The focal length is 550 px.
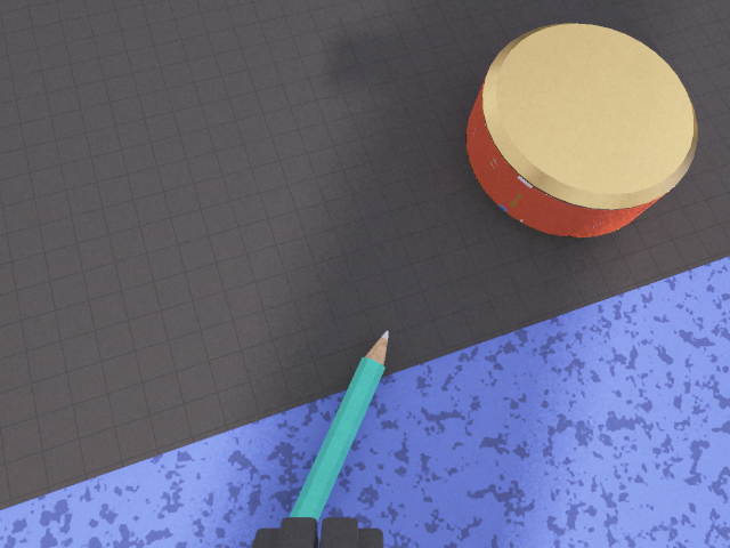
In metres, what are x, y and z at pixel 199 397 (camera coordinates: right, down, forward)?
(-0.060, 0.045, 0.199)

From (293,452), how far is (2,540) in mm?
98

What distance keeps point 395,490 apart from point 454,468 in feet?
0.074

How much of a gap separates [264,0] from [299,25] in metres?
0.022

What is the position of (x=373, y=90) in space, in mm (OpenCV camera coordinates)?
(4, -82, 248)

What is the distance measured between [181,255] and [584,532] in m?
0.180

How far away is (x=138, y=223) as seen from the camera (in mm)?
220

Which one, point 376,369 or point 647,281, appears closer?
point 376,369

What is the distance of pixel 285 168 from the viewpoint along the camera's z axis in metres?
0.232

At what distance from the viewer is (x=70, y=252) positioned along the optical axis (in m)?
0.214

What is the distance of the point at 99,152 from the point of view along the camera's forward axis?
22.9 centimetres

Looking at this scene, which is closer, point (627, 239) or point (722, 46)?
point (627, 239)

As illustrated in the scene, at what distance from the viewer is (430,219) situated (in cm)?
22.9

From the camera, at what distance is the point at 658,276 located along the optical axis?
0.227 meters

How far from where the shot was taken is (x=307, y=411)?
201 mm

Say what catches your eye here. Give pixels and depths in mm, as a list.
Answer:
- can (580, 130): 206 mm
- pencil (341, 433): 190 mm

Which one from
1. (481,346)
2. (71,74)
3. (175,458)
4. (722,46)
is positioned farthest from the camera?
(722,46)

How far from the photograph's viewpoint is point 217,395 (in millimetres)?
200
